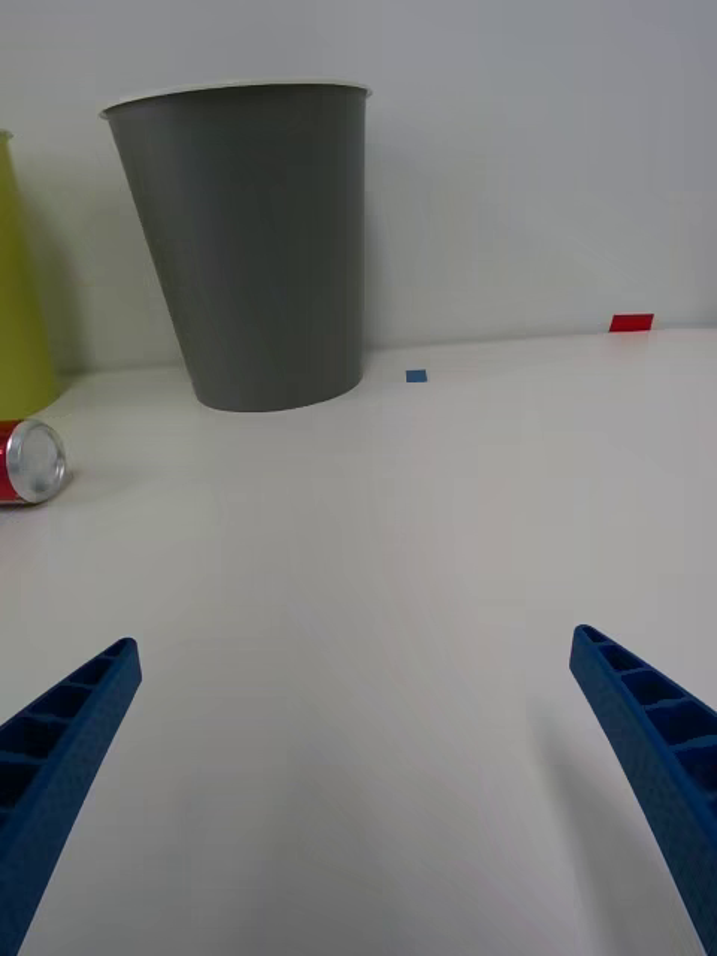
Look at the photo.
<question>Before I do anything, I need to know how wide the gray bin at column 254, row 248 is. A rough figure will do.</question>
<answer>0.17 m</answer>
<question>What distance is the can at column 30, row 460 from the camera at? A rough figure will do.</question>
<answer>0.36 m</answer>
